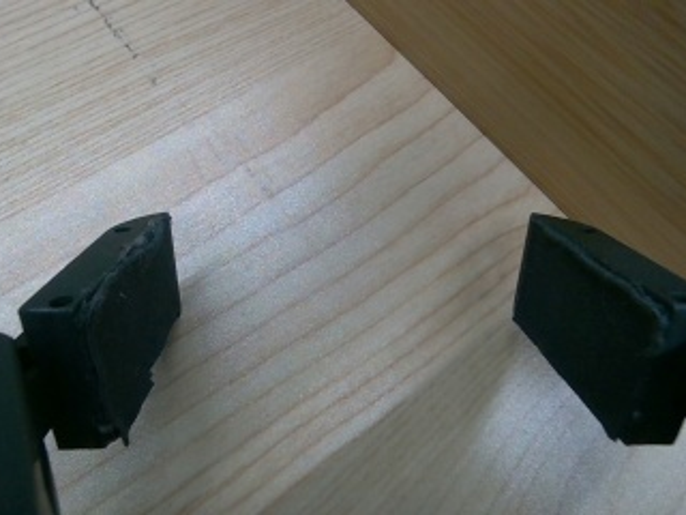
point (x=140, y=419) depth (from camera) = 8.9 centimeters
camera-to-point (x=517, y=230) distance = 11.8 centimeters
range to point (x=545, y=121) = 11.1 centimeters
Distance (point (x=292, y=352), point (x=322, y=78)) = 7.7 centimeters
